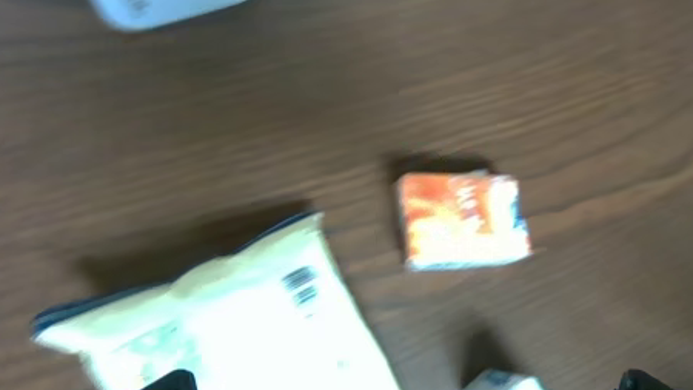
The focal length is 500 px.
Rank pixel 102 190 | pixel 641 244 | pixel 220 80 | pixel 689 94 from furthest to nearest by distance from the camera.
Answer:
pixel 689 94
pixel 641 244
pixel 220 80
pixel 102 190

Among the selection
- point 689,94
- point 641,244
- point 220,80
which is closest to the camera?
point 220,80

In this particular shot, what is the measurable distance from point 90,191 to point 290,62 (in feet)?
0.430

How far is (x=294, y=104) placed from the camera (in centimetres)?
30.5

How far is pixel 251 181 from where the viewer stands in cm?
29.2

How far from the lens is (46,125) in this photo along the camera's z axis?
11.11 inches

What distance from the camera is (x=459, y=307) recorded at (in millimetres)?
295

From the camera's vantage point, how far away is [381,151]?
1.006ft

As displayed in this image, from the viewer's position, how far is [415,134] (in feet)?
1.025

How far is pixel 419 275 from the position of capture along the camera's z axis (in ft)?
0.969

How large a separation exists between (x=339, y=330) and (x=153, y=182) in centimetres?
13.1

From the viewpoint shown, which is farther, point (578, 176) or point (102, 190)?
point (578, 176)

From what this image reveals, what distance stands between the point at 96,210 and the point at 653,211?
0.349 m

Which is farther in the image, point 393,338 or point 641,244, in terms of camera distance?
point 641,244

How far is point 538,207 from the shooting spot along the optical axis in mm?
316

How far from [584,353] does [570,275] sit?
0.051 m

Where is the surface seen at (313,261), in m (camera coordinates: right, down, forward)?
(-0.016, 0.033, 0.246)

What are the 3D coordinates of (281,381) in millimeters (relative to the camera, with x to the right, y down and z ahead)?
(-30, 86, 229)

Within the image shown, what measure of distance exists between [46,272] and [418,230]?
0.626 feet

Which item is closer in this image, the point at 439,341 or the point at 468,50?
the point at 439,341

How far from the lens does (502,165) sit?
31.7cm

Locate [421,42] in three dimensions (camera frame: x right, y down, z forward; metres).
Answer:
(0.049, -0.098, 0.325)

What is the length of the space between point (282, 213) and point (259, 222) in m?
0.014
